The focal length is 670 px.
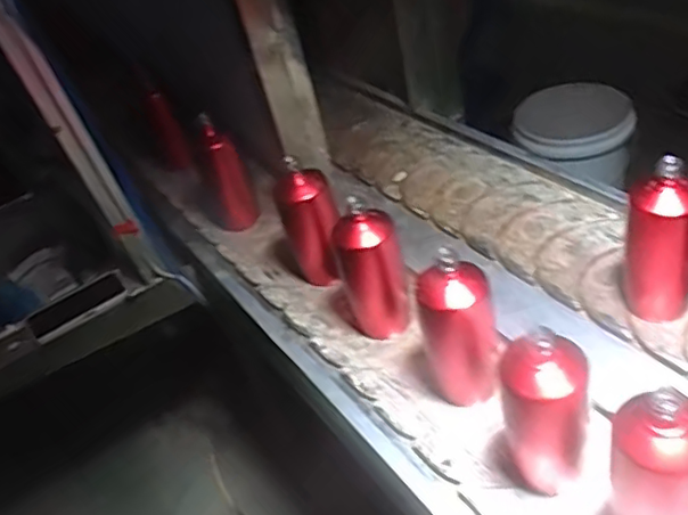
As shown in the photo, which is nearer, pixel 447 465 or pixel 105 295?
pixel 447 465

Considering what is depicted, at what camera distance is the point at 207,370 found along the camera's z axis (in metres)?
1.885

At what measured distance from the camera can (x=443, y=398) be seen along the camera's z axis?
32.08 inches

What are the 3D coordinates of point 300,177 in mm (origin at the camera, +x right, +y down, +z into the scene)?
(-60, -111, 917)

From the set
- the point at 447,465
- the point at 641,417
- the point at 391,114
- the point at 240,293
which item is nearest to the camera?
the point at 641,417

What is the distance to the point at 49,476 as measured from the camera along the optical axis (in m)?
1.706

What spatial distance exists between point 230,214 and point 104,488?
0.923m

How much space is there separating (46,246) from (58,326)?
0.510 meters

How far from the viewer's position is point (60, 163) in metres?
1.463

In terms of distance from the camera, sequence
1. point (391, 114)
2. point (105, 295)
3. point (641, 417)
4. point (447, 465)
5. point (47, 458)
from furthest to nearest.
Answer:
point (47, 458), point (391, 114), point (105, 295), point (447, 465), point (641, 417)

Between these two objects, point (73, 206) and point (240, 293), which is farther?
point (73, 206)

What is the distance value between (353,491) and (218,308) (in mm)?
622

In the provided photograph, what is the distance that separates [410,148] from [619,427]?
2.595ft

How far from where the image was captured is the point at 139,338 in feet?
5.451

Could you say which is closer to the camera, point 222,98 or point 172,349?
point 222,98

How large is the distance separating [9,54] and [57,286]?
0.581m

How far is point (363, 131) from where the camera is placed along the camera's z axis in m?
1.349

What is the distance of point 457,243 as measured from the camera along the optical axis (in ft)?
3.384

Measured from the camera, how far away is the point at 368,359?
0.896 metres

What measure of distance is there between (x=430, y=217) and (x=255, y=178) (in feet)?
1.100

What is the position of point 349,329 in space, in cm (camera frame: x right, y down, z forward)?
(0.7, 10.5, 97.0)

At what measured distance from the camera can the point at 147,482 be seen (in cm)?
168.3

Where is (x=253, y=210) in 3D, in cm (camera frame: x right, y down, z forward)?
(-16.0, -8.3, 117.2)
